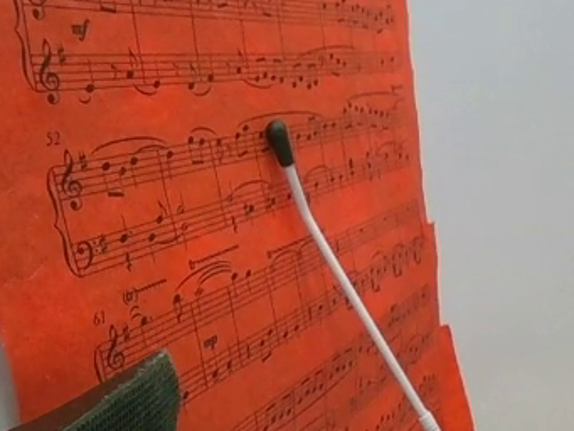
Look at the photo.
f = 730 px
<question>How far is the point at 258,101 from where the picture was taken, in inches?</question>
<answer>~8.3 in</answer>
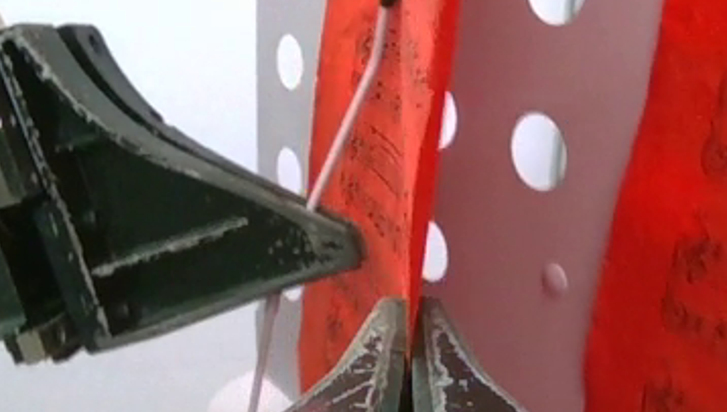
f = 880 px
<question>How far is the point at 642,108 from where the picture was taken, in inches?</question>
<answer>~8.2 in</answer>
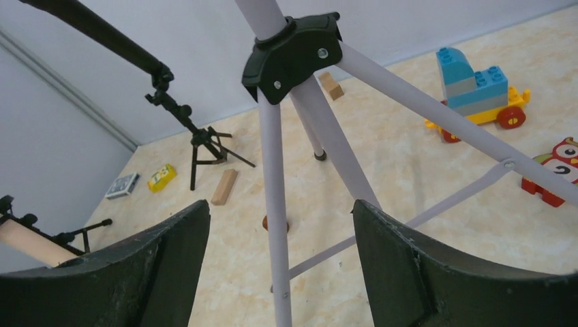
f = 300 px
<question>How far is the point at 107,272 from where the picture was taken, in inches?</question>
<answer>~2.5 in</answer>
